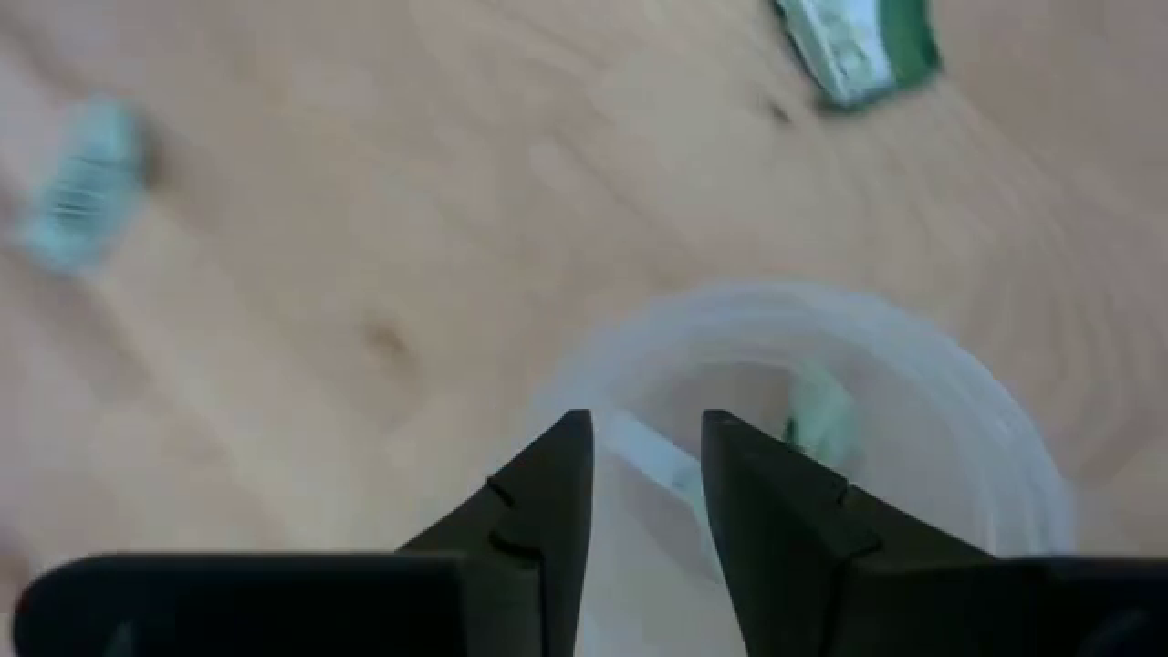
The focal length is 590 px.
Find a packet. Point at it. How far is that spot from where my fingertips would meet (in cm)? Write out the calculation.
Where the fingertips would meet: pixel (644, 432), depth ≈ 10.9 cm
Packet: pixel (820, 415), depth ≈ 16.0 cm
Forward = object depth - fingertip depth = 16.0 - 10.9 = 5.1 cm
Right of the fingertips ≈ 5.3 cm
Down from the fingertips ≈ 0.4 cm
Straight-line distance = √(forward² + right² + down²) = √(5.1² + 5.3² + 0.4²) = 7.4 cm
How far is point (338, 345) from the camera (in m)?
0.191
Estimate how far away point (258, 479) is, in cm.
20.1
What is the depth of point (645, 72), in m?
0.164
